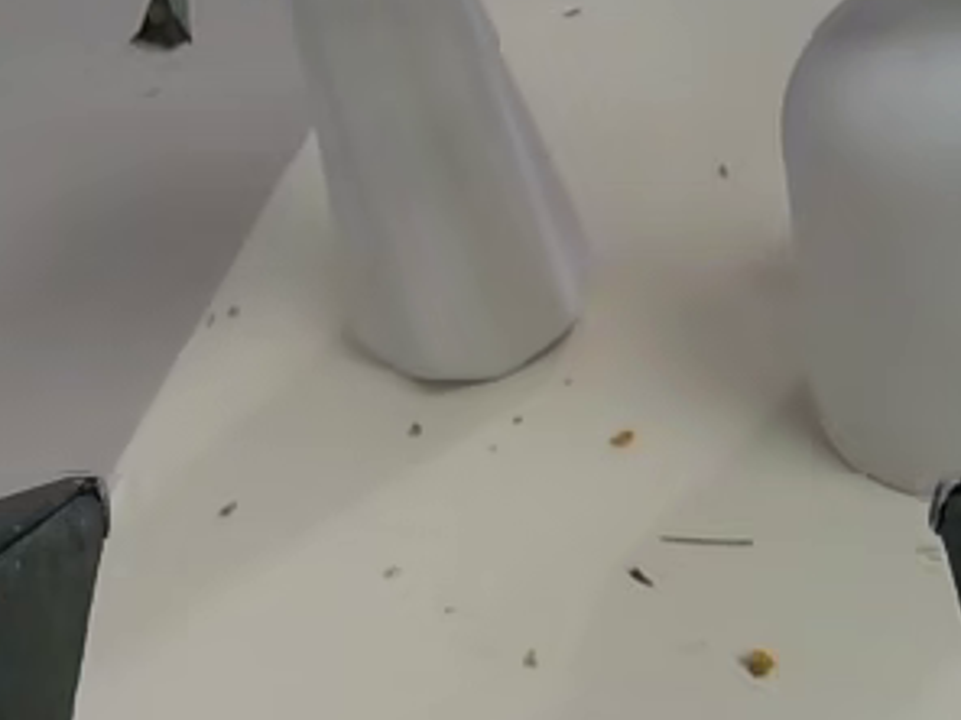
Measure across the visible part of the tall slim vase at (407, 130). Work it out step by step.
Actual size: about 6.1 cm
Endpoints: (318, 146), (526, 109)
Size in pixels = sqrt((526 - 318)^2 + (146 - 109)^2) = 211 px
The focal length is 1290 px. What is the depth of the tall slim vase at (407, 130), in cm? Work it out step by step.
Depth = focal length * actual size / size in pixels = 1290 * 6.1 / 211 = 37.3 cm
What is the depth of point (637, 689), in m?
0.30
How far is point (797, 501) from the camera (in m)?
0.33
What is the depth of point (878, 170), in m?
0.27
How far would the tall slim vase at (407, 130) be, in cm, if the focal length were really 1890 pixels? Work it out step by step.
Depth = focal length * actual size / size in pixels = 1890 * 6.1 / 211 = 54.6 cm
